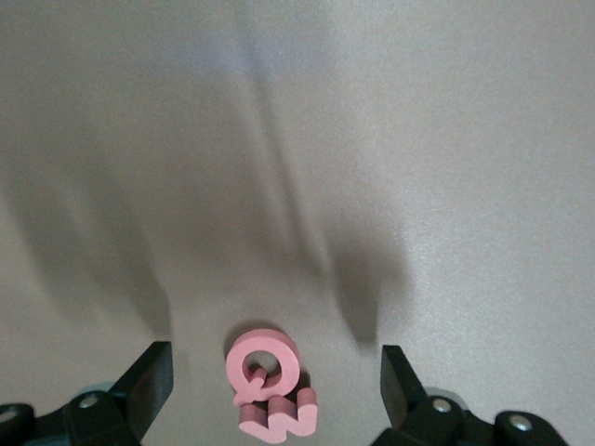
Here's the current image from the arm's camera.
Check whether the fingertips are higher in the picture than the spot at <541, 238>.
No.
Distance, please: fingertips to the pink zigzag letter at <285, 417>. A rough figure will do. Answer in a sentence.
The Euclidean distance from the gripper fingertips to the pink zigzag letter at <285, 417> is 0.02 meters.
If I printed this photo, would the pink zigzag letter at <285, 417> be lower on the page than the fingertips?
Yes.
